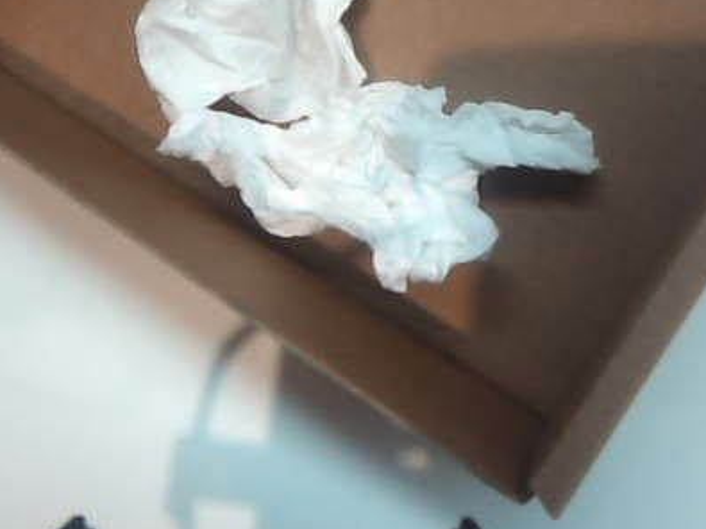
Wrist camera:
### How far into the scene is the surface at (447, 501), counting from the camera? A rough figure will do.
0.19 m.

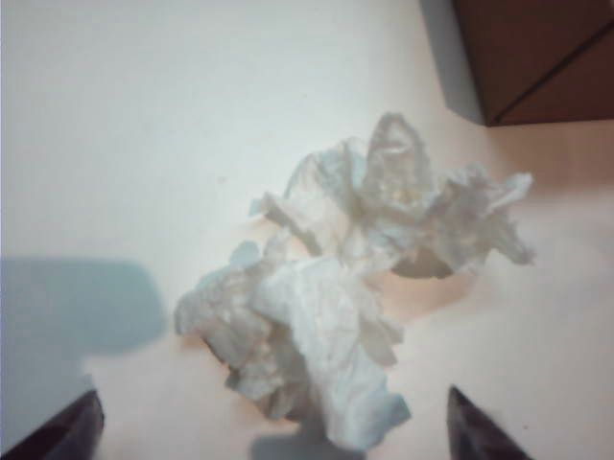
### How far into the scene is the surface at (113, 265), counting from the camera? A rough figure will do.
0.13 m.

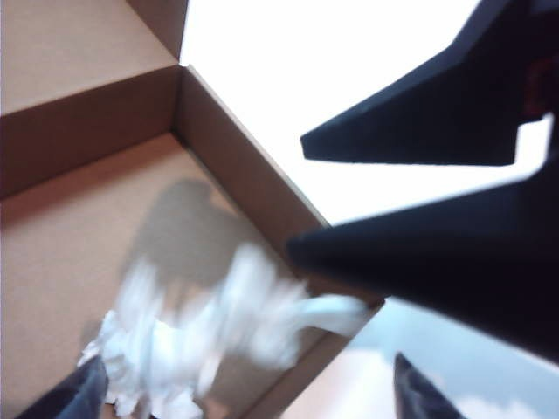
### How far into the scene is the surface at (339, 250), counting from the camera? A rough figure will do.
0.11 m.

